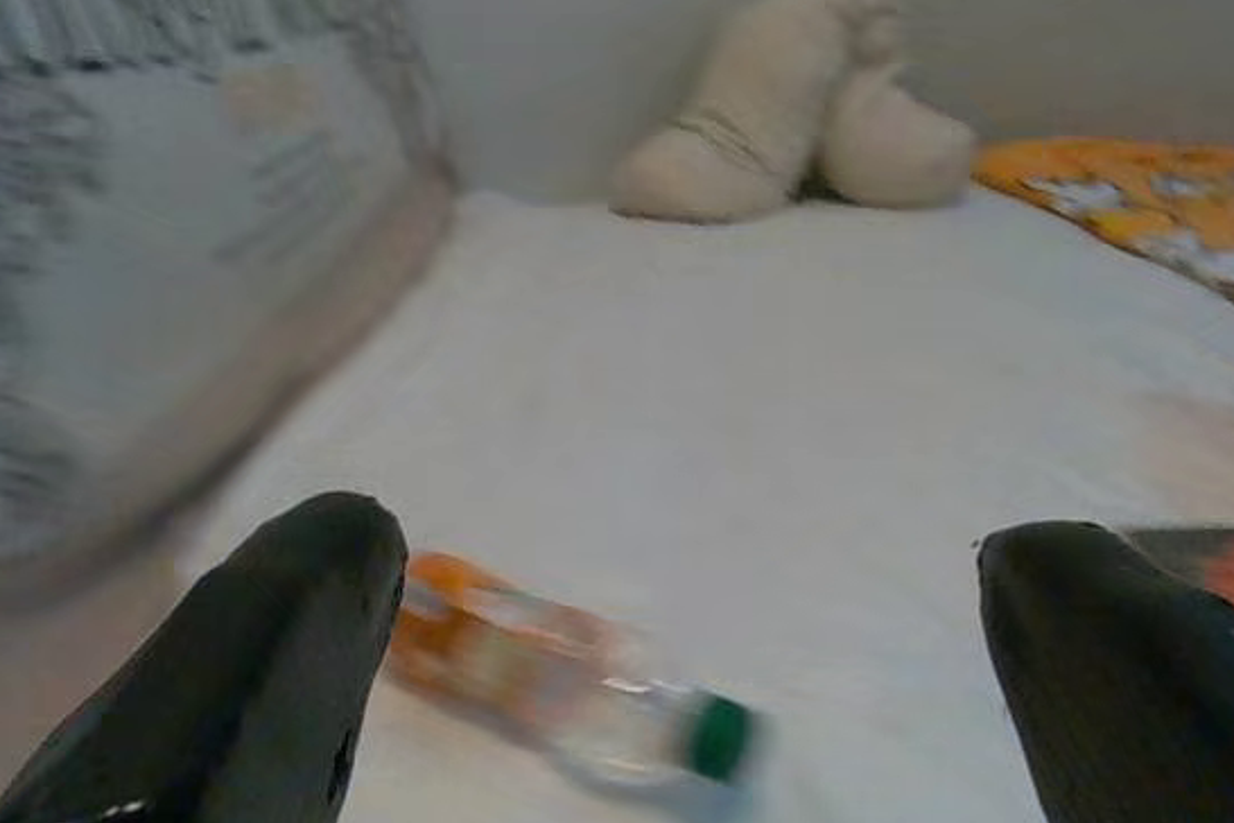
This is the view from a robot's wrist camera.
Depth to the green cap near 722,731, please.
The green cap near 722,731 sits about 32.4 centimeters away.
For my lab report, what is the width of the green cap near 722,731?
It's about 2.2 centimeters across.
